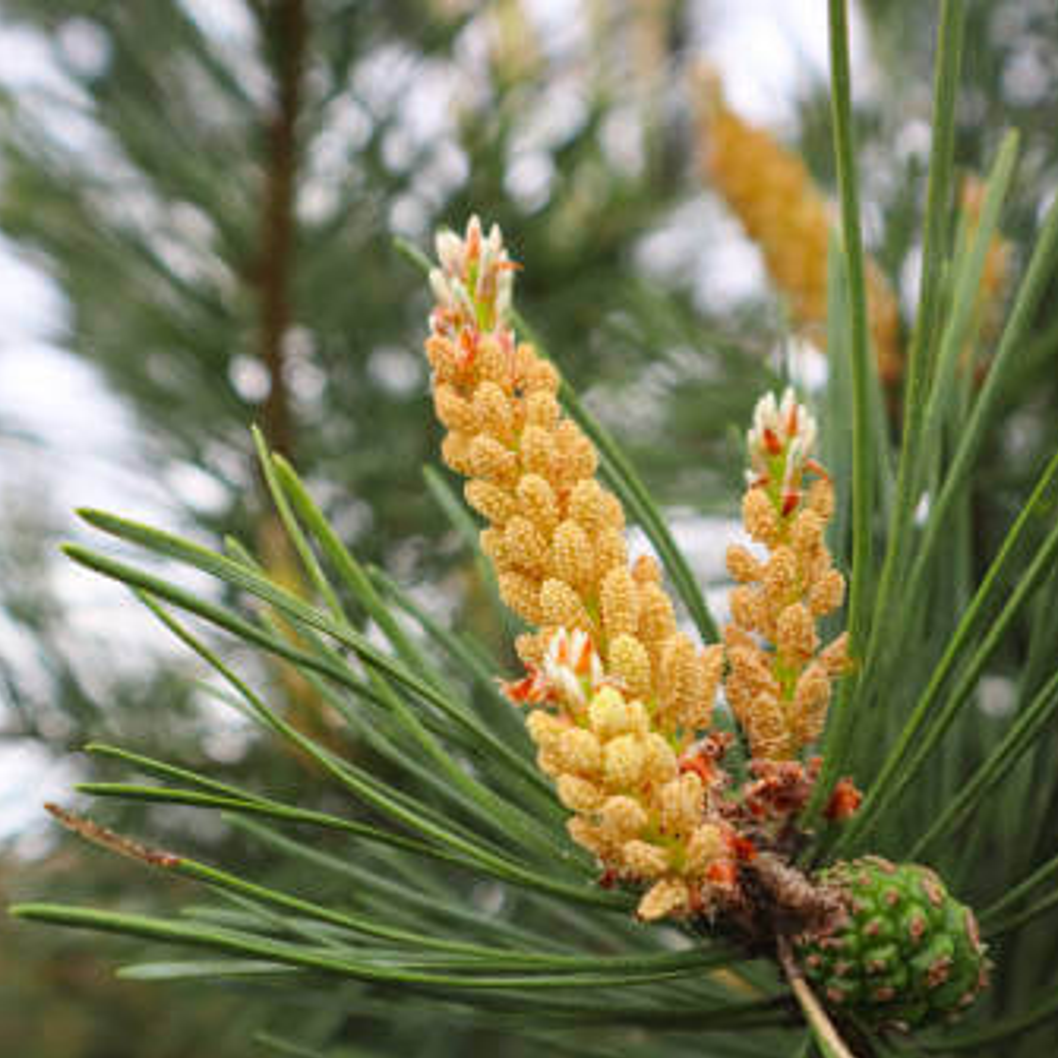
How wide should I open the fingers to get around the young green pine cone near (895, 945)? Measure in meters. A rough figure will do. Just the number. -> 0.02
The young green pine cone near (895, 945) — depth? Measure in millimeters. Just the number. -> 158
